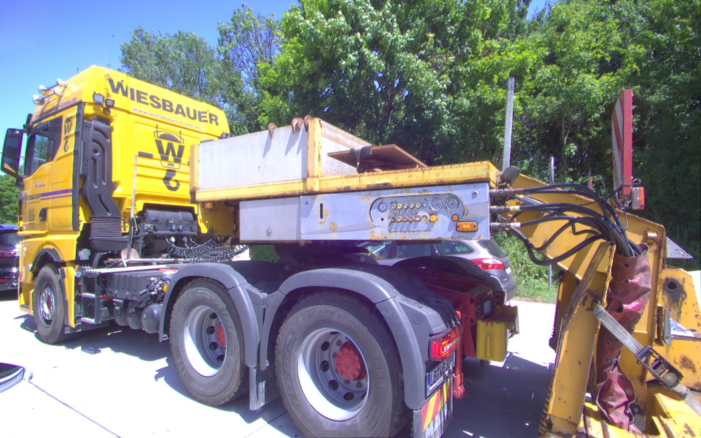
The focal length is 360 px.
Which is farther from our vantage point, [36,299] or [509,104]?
[36,299]

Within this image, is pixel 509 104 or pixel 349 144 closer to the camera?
pixel 509 104

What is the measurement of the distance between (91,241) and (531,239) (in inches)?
201

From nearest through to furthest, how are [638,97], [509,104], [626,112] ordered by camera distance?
[638,97] < [626,112] < [509,104]

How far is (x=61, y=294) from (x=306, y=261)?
3.45 m

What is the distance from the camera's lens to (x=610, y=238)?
2050 mm

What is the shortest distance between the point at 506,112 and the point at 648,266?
1.11 metres

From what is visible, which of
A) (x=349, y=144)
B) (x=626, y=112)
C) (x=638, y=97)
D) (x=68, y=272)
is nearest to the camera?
(x=638, y=97)

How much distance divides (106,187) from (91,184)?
0.18 m

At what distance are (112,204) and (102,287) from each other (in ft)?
3.52

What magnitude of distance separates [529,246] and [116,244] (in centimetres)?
500

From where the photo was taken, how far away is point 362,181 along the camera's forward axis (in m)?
2.22

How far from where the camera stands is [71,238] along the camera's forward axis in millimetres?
4510

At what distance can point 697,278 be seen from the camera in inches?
83.0

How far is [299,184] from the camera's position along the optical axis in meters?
2.47

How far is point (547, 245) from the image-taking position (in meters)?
2.23

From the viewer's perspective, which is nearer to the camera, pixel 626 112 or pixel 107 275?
pixel 626 112

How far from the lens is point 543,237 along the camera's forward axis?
2.24m

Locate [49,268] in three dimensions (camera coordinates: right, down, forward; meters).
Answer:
(-4.02, 0.54, 4.77)

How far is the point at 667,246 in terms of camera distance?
1.94m

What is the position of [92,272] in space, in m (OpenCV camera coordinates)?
(-3.13, 0.54, 4.35)

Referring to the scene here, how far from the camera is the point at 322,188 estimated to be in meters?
2.66

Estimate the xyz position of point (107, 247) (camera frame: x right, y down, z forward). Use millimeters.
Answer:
(-3205, 276, 4709)
